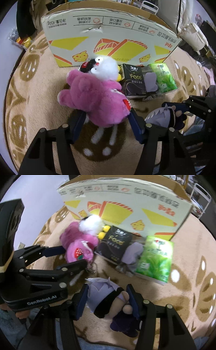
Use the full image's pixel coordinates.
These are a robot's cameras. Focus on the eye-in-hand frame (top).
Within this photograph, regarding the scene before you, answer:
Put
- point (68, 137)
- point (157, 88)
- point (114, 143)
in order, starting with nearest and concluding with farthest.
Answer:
point (68, 137), point (114, 143), point (157, 88)

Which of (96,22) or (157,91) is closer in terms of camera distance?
(96,22)

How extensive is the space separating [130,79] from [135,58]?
47 mm

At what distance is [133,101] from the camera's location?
155 mm

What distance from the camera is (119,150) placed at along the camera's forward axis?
0.390ft

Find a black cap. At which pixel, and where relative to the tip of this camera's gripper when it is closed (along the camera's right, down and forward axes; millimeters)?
(90,65), offset (-25, -69, -8)

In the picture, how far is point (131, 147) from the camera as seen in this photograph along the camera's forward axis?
0.404 feet

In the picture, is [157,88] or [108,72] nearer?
[108,72]

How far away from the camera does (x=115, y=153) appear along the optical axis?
115mm

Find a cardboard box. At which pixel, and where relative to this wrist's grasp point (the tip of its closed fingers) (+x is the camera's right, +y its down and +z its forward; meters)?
[108, 35], offset (0.002, -0.107, -0.033)

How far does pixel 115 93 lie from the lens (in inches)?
4.21

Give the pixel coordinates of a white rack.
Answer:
(150, 6)

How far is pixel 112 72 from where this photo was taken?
12.2 centimetres

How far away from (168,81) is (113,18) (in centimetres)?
16.0

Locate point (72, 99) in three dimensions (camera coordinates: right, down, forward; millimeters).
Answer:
(-45, 15, 100)

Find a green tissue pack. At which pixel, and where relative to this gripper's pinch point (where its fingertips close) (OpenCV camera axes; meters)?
(163, 78), offset (0.122, -0.055, 0.017)

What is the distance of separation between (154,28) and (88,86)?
125 mm

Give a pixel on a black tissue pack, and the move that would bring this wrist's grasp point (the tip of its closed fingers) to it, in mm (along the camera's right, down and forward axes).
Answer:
(135, 82), offset (50, -45, 12)

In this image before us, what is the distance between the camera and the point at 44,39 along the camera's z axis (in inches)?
7.65

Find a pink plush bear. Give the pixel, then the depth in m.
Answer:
(94, 98), 0.098 m

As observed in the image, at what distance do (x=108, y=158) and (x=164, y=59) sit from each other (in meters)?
0.24

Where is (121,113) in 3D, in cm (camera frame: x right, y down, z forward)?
(1.8, 3.2, 9.8)

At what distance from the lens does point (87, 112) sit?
10.6 cm
